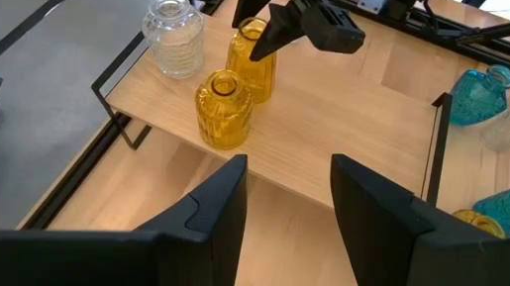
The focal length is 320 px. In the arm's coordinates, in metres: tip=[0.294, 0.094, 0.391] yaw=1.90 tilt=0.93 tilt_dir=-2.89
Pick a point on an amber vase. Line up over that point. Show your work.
Amber vase: pixel (256, 72)
Spot straight below the gripper: (238, 280)
Offset right in the image ≈ 0.006 m
Offset up in the image ≈ 0.196 m
Image right, in the arm's axes = (cos(yaw), sin(yaw)) = (cos(1.90), sin(1.90)) = (-0.323, 0.946)
Image up, in the arm's axes = (-sin(yaw), cos(yaw)) = (-0.946, -0.323)
Move = offset right × image right + offset up × image up = 0.006 × (-0.323, 0.946) + 0.196 × (-0.946, -0.323) = (-0.187, -0.058) m
New position = tip + move = (0.294, 0.094) + (-0.187, -0.058) = (0.107, 0.036) m
Length of the move = √((-0.187)² + (-0.058)²) = 0.196 m
Lined up before the move (within 0.02 m)? 0.196 ≥ 0.02, so no
